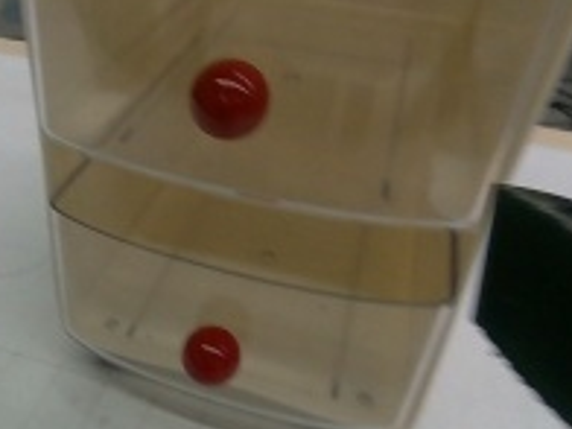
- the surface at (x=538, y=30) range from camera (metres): 0.137
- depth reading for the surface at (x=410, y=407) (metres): 0.207
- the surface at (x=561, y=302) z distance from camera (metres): 0.090
